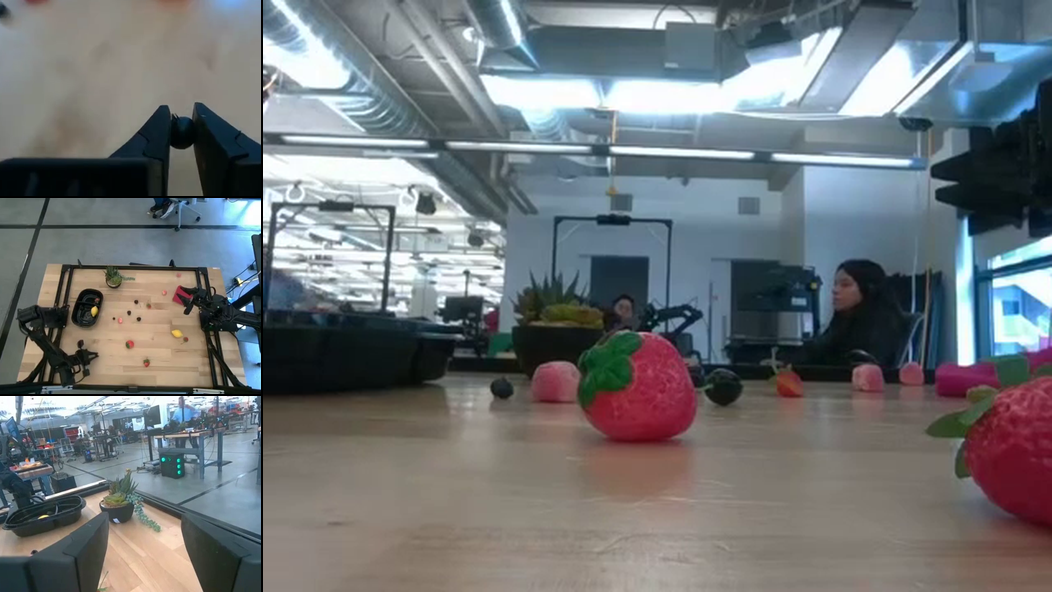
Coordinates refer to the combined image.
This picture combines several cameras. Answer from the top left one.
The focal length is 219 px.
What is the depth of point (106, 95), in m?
0.157
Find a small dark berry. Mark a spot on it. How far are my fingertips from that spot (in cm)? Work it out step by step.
Where the fingertips would meet: pixel (174, 115), depth ≈ 11.0 cm
Small dark berry: pixel (181, 134), depth ≈ 9.0 cm
Forward = object depth - fingertip depth = 9.0 - 11.0 = -2.0 cm
Right of the fingertips ≈ 0.1 cm
Down from the fingertips ≈ 0.5 cm
Straight-line distance = √(forward² + right² + down²) = √((-2.0)² + 0.1² + 0.5²) = 2.1 cm
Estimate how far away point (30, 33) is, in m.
0.199
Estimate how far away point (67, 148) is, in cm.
13.2
